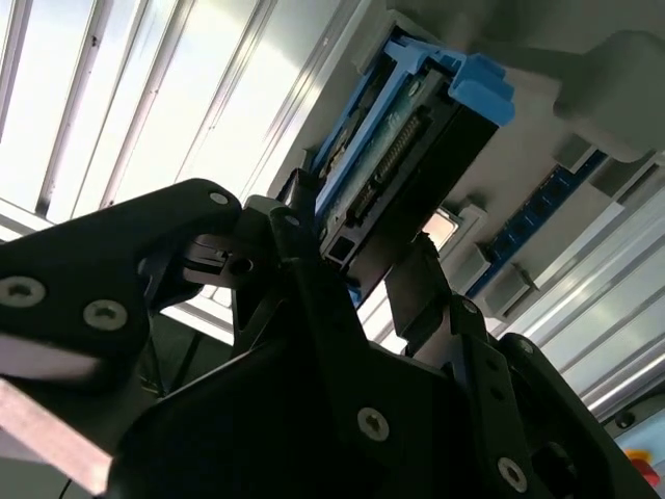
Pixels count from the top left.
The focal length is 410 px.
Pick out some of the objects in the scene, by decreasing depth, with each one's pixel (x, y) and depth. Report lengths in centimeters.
red emergency stop button: [640, 460], 35.9 cm
blue connector slot: [555, 190], 26.1 cm

